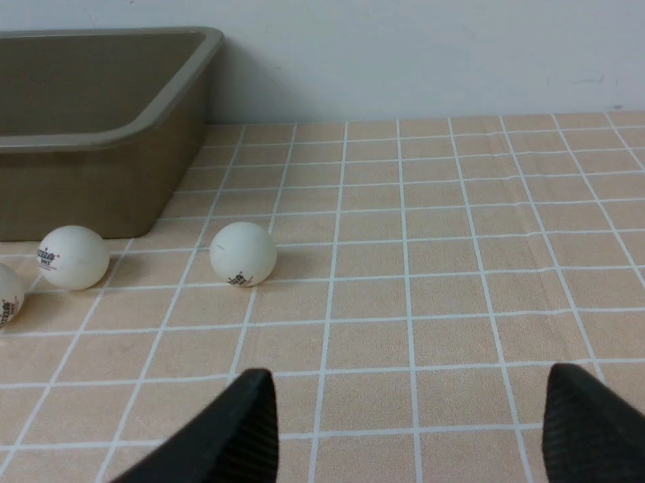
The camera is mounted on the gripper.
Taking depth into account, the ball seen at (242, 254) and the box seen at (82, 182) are 11.7 centimeters apart.
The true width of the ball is 4.0 centimeters.
